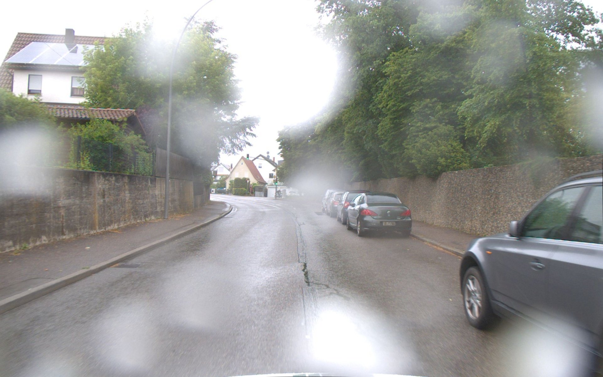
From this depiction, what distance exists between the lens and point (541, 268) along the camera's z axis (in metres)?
4.36

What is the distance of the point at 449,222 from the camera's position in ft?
66.3

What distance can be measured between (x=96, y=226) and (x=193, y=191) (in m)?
16.5

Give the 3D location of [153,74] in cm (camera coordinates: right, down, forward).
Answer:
(-748, -514, 2473)

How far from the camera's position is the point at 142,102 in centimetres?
2592

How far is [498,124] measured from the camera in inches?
569

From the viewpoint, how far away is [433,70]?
23.7m

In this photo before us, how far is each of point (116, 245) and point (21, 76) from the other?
2438 cm

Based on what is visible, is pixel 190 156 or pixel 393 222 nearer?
pixel 393 222

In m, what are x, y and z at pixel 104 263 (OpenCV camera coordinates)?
(-3.96, 1.45, 9.92)

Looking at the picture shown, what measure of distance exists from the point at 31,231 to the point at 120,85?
14884 mm

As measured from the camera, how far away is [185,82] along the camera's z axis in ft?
82.7

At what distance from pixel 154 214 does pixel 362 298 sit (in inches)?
600

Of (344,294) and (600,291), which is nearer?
(600,291)

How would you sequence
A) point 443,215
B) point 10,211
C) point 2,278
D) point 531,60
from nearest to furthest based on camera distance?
point 2,278 < point 10,211 < point 531,60 < point 443,215

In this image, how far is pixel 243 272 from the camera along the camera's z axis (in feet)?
30.7

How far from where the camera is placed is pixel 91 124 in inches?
739

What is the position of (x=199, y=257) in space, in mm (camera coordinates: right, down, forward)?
(-2400, 1538, 11346)

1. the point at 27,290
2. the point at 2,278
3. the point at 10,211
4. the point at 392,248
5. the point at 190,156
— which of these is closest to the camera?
the point at 27,290

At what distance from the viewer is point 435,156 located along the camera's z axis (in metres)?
21.5

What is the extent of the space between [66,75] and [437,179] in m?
23.7

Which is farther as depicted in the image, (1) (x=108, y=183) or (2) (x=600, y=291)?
(1) (x=108, y=183)

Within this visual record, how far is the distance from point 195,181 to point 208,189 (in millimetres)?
9493
